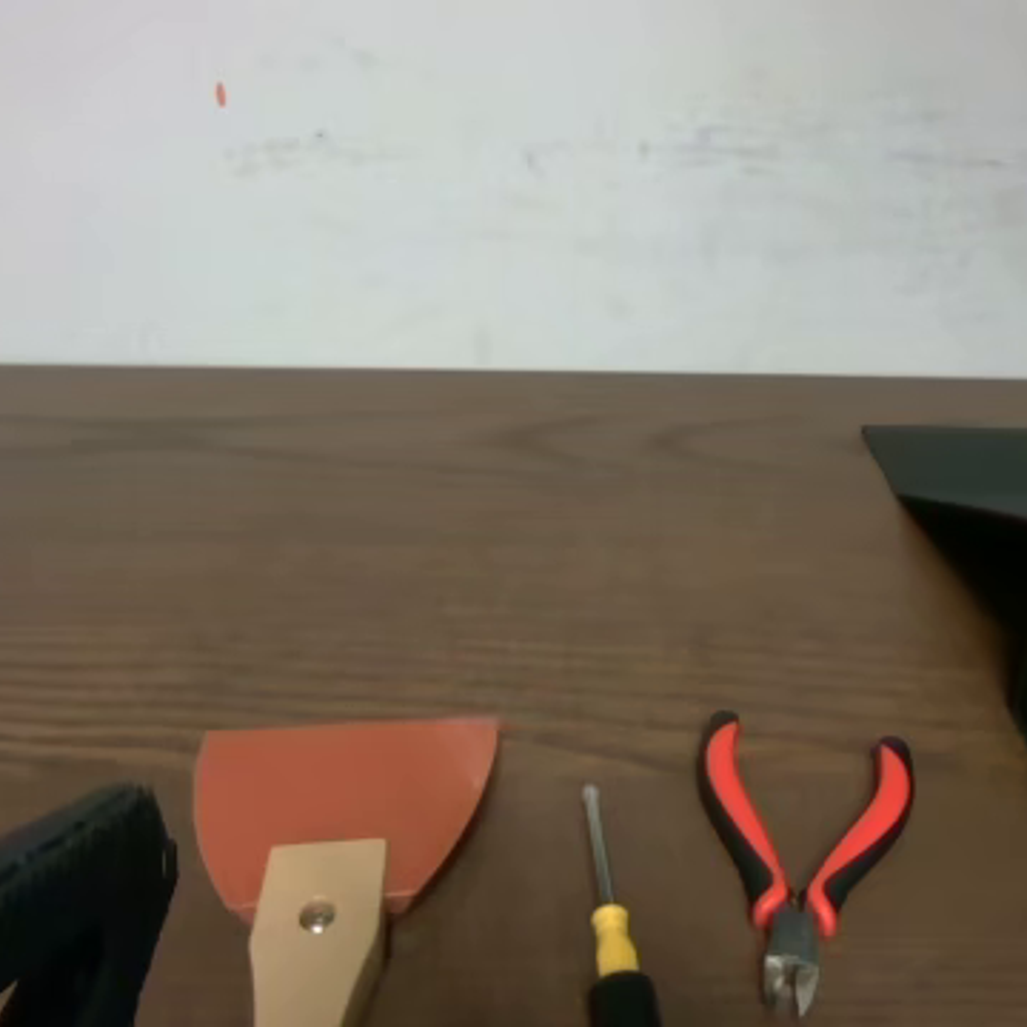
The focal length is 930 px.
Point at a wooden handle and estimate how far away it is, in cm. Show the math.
Pixel: (318, 922)
Opposite edges: (252, 932), (383, 932)
Apparent span = 383 - 252 = 131 px
True span ≈ 3.5 cm
Depth = focal length · true span / apparent span = 930 · 3.5 / 131 = 24.8 cm
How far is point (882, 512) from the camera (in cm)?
48.3
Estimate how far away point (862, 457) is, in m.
0.534
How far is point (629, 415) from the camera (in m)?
0.577
